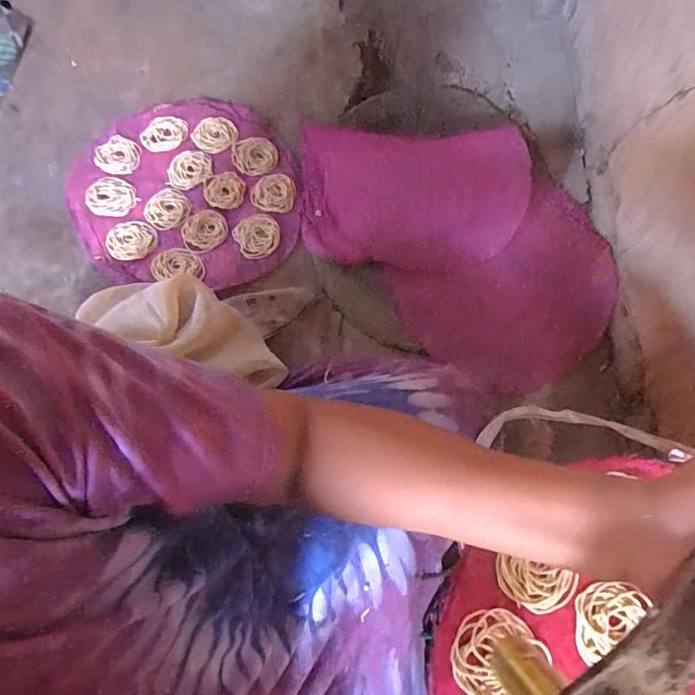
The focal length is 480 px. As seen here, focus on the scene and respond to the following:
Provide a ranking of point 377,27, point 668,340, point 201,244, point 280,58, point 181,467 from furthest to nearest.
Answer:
1. point 377,27
2. point 280,58
3. point 201,244
4. point 668,340
5. point 181,467

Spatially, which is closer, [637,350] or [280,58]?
[637,350]

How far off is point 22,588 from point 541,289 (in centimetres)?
73.0

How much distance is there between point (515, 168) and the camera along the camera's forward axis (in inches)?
30.27

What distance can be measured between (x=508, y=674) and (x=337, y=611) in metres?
0.223

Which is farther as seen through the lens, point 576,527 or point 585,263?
point 585,263

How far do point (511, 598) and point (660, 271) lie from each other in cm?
48.9

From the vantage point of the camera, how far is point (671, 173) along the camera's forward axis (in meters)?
0.621

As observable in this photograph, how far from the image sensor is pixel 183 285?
0.574 m

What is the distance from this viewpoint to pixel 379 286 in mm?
741

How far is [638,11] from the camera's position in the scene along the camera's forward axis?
725 mm

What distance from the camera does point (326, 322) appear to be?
2.375 ft

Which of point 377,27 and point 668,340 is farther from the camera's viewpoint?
point 377,27

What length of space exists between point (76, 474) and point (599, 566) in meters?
0.272

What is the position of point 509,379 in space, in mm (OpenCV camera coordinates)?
(246, 48, 723)

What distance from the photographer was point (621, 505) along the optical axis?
259 millimetres

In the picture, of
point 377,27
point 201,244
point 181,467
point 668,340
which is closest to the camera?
point 181,467

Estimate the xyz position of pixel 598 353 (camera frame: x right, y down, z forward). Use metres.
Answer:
(0.378, 0.008, 0.712)

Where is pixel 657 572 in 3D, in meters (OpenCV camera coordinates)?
(0.164, 0.119, 0.248)

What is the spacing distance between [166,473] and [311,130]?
0.674 metres

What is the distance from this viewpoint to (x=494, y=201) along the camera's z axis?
2.481 ft

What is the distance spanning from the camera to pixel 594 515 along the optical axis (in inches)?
10.38

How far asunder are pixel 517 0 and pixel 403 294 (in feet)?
2.172
